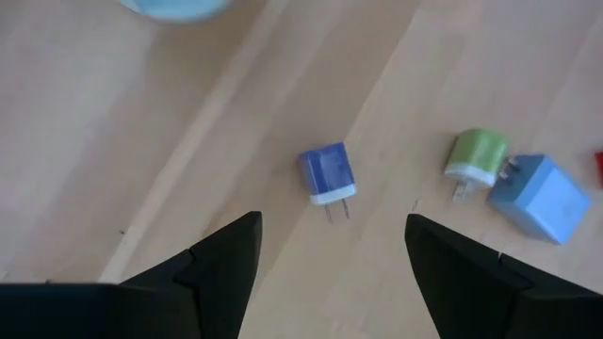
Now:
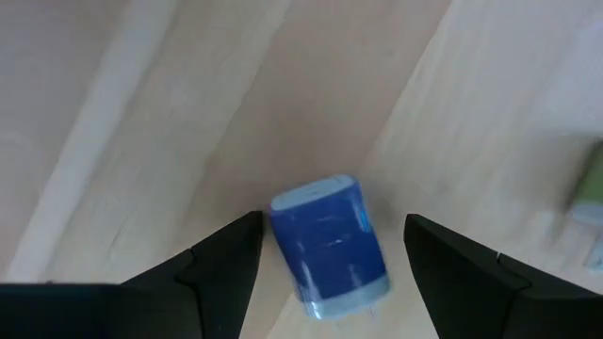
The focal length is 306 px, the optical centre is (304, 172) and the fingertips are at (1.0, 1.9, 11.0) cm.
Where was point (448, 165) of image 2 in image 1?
[383, 145]
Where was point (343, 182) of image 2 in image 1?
[334, 143]
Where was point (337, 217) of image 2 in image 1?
[332, 155]
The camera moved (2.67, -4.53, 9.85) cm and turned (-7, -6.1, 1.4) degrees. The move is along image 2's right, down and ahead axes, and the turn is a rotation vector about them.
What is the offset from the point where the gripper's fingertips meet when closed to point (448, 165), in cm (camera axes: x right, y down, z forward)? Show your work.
Match in image 1: (383, 145)
Lens distortion: small
With the camera's turn undone = (383, 145) rotated by (7, 6.1, -1.4) degrees = (420, 103)
Parallax in y = 103 − 165 = -62 px
Pixels from centre = 103 − 172 = -69 px
Depth = (focal length × move down − pixels from centre × move ahead) / parallax = (306 × (-4.53) − (-69) × 9.85) / (-62) = (-1386.18 − (-679.65)) / (-62) = -706.53 / (-62) = 11.4 cm
Right of the camera = (x − centre x) × depth / focal length = (448 − 304) × 11.4 / 306 = 5.4 cm
Down from the camera = (y − centre y) × depth / focal length = (165 − 172) × 11.4 / 306 = -0.3 cm
Offset = (right, down, depth) − fingertips = (5.4, -0.3, 11.4) − (1.0, 1.9, 11.0) = (4.4, -2.2, 0.4) cm
Between the fingers? no
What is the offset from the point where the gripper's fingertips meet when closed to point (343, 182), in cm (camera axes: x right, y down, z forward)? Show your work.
Match in image 1: (334, 143)
Lens distortion: small
With the camera's turn undone = (334, 143) rotated by (7, 6.1, -1.4) degrees = (367, 103)
Parallax in y = 103 − 182 = -79 px
Pixels from centre = 103 − 172 = -69 px
Depth = (focal length × move down − pixels from centre × move ahead) / parallax = (306 × (-4.53) − (-69) × 9.85) / (-79) = (-1386.18 − (-679.65)) / (-79) = -706.53 / (-79) = 8.9 cm
Right of the camera = (x − centre x) × depth / focal length = (343 − 304) × 8.9 / 306 = 1.1 cm
Down from the camera = (y − centre y) × depth / focal length = (182 − 172) × 8.9 / 306 = 0.3 cm
Offset = (right, down, depth) − fingertips = (1.1, 0.3, 8.9) − (1.0, 1.9, 11.0) = (0.1, -1.6, -2.1) cm
Between the fingers? no
